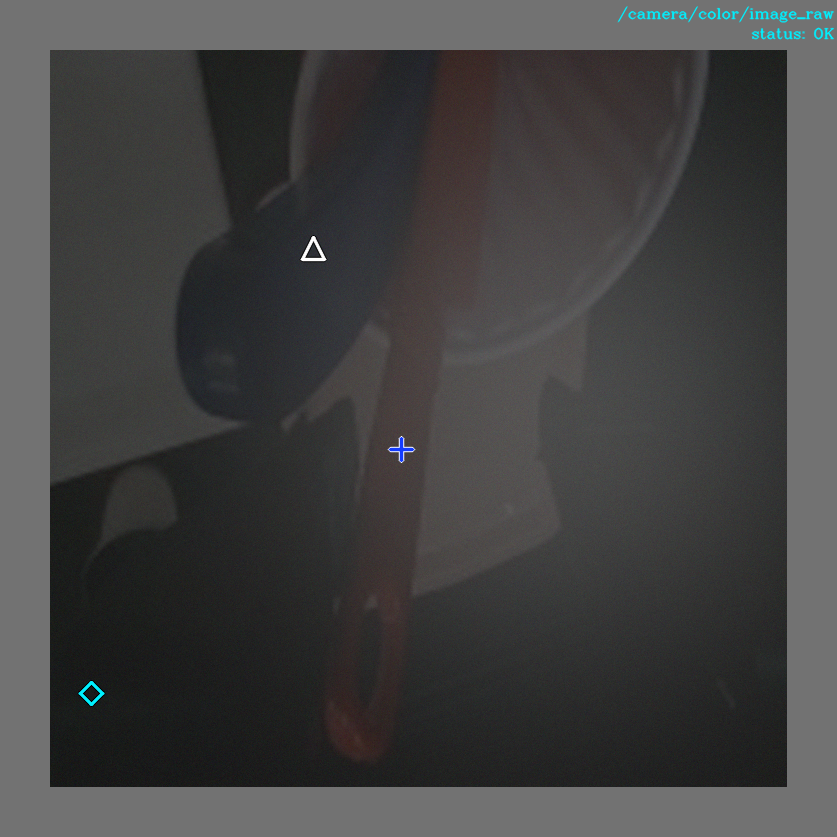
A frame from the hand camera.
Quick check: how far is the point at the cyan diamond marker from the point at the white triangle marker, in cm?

about 6.8 centimeters

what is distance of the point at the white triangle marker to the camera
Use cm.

about 12.1 centimeters

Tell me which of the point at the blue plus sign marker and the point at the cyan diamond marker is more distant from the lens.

the point at the blue plus sign marker

